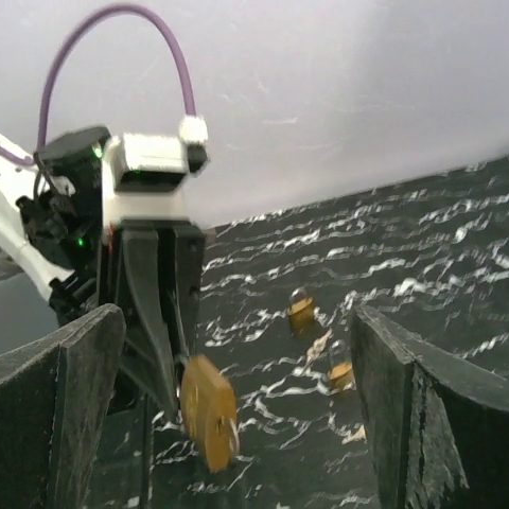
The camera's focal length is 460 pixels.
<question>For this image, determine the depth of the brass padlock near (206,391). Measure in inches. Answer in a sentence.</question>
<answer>The estimated depth of the brass padlock near (206,391) from the camera is 9.4 in.</answer>
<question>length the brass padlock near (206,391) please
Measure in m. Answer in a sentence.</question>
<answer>The real-world length of the brass padlock near (206,391) comes to approximately 0.061 m.</answer>
